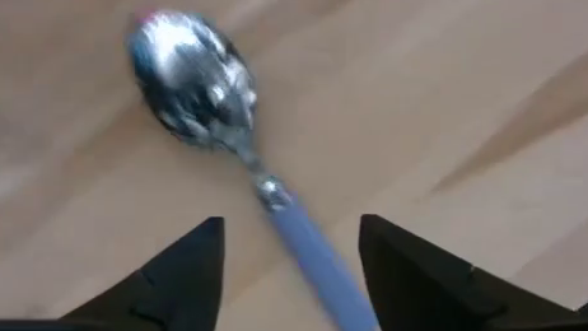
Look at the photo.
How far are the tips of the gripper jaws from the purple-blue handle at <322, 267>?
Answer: 74 mm
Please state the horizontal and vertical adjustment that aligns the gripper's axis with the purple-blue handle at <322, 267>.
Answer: right 17 mm and down 47 mm
